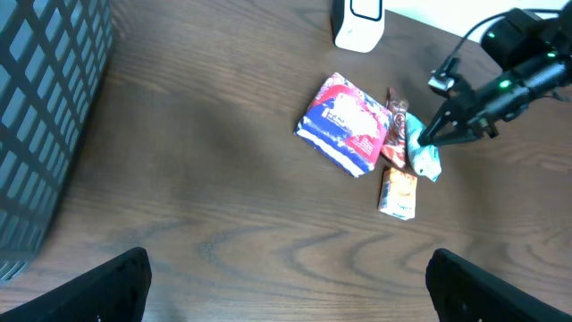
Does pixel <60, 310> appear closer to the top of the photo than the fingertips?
No
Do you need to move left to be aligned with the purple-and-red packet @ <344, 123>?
No
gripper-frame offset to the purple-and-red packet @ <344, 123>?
Right 9.0 centimetres / down 7.8 centimetres / forward 37.1 centimetres
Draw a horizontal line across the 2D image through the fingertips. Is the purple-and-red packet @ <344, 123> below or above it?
Above
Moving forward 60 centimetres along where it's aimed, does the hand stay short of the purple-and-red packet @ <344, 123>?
No
